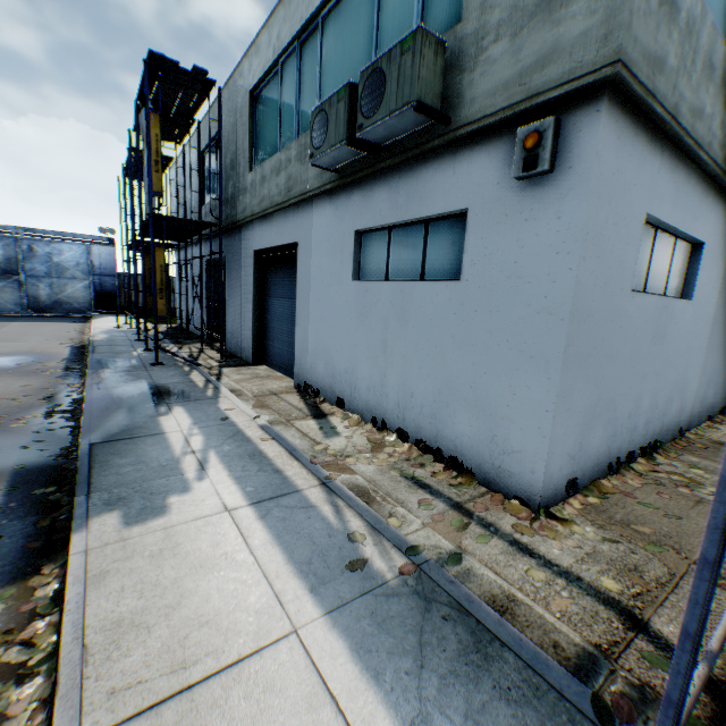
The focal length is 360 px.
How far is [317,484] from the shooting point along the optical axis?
199 inches

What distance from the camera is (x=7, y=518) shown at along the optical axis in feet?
13.9

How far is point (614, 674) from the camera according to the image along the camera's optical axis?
266 cm

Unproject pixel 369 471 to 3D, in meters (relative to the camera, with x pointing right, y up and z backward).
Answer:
(0.10, -1.66, -5.55)

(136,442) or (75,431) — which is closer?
(136,442)

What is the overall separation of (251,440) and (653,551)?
578cm

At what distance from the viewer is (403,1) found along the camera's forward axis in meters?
6.07

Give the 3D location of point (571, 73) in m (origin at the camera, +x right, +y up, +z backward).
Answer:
(2.23, 3.10, -3.88)

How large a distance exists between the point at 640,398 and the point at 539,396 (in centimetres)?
297

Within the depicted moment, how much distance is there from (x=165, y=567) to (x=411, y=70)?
6.43 meters

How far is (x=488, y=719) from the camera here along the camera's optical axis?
7.61ft

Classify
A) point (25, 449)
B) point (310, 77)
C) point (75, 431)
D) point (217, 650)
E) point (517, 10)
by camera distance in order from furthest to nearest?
point (310, 77) > point (75, 431) > point (25, 449) > point (517, 10) > point (217, 650)

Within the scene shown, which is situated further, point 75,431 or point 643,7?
point 75,431

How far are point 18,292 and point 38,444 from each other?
1153 inches

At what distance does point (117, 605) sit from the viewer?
298 cm

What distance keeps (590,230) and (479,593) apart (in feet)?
13.1

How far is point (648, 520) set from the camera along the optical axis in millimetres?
4699

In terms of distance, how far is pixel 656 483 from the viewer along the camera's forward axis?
5719mm

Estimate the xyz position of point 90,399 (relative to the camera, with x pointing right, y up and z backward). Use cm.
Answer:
(-606, -82, -806)

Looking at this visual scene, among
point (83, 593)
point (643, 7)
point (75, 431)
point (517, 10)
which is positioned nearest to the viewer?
point (83, 593)

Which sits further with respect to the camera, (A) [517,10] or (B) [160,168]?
(B) [160,168]

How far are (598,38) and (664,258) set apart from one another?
387cm

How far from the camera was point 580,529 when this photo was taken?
4402mm
